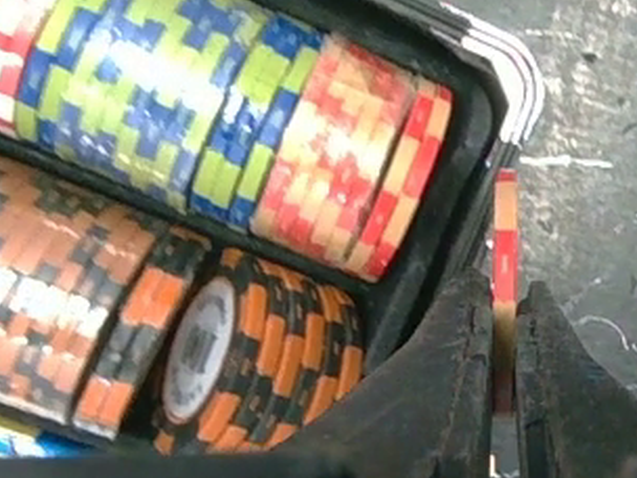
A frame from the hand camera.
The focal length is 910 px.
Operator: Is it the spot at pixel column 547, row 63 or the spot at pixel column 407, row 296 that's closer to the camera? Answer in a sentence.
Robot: The spot at pixel column 407, row 296 is closer to the camera.
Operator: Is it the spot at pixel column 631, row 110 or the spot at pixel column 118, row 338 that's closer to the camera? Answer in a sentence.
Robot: The spot at pixel column 118, row 338 is closer to the camera.
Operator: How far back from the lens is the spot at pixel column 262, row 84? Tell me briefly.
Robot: Roughly 15.4cm.
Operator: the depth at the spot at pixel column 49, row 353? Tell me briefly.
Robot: About 16.2cm.
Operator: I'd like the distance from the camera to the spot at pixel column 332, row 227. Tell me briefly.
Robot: 16.1cm or so.
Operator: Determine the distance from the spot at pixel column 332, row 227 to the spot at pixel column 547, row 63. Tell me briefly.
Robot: Estimated: 7.3cm.
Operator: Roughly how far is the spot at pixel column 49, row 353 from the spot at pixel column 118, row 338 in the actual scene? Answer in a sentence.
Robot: I'd say 1.1cm.
